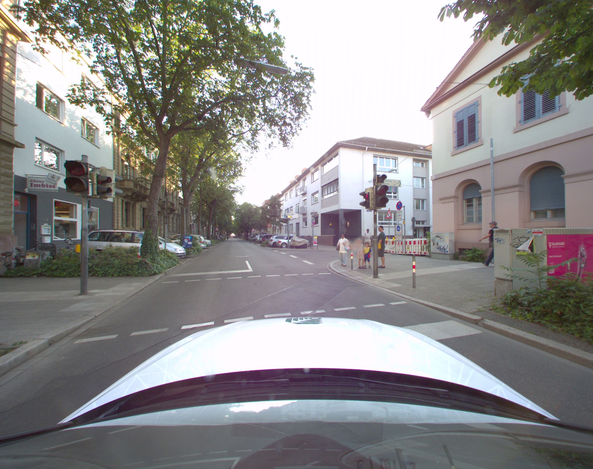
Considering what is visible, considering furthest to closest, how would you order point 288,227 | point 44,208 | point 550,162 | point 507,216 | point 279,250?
point 288,227, point 279,250, point 44,208, point 507,216, point 550,162

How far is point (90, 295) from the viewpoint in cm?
554

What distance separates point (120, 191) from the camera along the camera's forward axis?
616 cm

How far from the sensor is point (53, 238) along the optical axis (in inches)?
465

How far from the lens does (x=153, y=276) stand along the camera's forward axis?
7.93 m

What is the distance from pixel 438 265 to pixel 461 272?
6.18 feet

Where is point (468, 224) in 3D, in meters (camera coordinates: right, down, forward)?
(8.50, -0.44, 11.22)

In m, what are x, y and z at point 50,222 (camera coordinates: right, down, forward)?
(-13.08, -0.57, 11.60)

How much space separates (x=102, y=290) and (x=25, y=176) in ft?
30.9

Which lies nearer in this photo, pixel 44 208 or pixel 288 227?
pixel 44 208

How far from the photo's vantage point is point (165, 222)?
36.2ft

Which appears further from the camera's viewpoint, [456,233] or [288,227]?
[288,227]

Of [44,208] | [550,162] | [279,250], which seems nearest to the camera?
[550,162]

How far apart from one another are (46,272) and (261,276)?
687 centimetres

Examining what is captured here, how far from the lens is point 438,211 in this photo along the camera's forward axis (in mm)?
12394

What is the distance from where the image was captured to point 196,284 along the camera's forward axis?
6.92 meters

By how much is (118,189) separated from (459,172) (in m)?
14.2

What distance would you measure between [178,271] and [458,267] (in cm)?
1153

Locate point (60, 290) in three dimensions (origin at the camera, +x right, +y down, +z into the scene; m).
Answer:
(-6.30, 1.48, 5.81)

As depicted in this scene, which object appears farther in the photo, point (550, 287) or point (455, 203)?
point (455, 203)

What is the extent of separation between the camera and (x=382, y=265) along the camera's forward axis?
9.62m

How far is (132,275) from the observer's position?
778cm

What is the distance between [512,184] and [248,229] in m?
60.1
